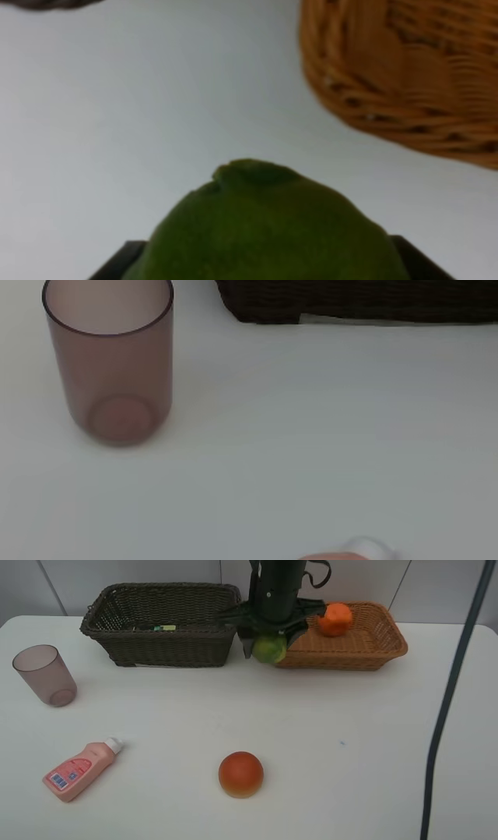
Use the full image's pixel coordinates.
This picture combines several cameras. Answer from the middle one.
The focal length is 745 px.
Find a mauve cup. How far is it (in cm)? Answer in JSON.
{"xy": [109, 348], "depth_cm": 38.5}
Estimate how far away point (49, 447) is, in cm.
46.2
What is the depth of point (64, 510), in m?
0.436
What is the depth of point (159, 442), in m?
0.469
